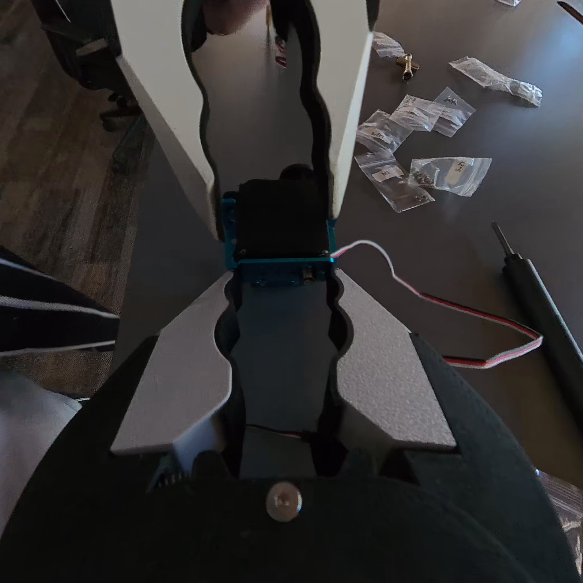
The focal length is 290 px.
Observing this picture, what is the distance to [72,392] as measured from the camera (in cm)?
109.5

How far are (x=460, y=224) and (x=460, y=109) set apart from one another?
16.1 centimetres

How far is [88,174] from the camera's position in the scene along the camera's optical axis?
165.1 cm

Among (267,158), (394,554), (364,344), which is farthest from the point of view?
(267,158)

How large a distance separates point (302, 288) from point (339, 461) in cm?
9.9

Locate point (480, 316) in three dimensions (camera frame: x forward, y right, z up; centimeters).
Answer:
(19.1, 12.2, -1.7)

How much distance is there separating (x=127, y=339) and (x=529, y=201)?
0.32 m

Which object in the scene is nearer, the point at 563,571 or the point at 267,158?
the point at 563,571

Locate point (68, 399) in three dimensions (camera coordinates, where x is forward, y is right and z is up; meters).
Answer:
(0.183, -0.141, -0.068)

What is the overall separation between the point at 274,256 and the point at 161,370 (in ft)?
0.23

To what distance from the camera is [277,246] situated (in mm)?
130

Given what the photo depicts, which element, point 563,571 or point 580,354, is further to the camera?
point 580,354

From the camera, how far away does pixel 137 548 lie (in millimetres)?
44

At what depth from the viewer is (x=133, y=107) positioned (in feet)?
5.58

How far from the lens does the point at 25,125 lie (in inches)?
70.94

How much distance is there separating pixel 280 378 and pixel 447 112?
31.4 cm

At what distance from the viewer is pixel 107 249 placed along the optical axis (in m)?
1.42

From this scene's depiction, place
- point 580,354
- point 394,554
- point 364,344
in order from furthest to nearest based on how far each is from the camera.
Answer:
point 580,354 → point 364,344 → point 394,554

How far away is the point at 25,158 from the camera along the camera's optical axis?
167.3cm

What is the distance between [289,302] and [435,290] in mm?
99

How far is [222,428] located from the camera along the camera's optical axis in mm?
70

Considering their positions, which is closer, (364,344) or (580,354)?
(364,344)

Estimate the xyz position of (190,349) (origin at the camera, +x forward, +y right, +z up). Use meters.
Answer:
(0.087, -0.030, -0.017)
